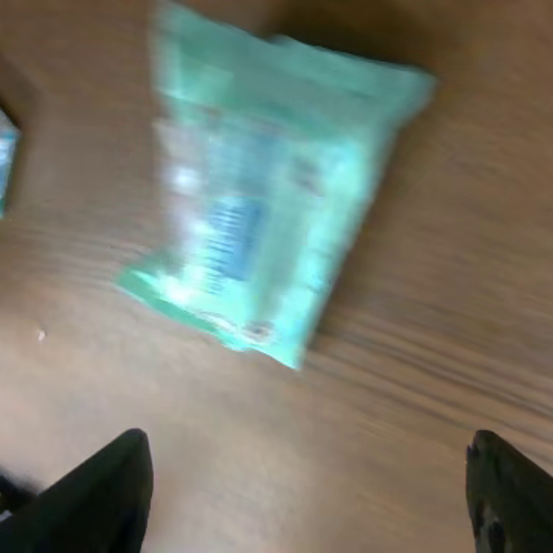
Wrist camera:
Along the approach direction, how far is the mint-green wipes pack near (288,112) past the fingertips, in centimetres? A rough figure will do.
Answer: About 7 centimetres.
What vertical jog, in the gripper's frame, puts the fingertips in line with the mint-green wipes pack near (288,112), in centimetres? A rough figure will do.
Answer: 5 centimetres up.
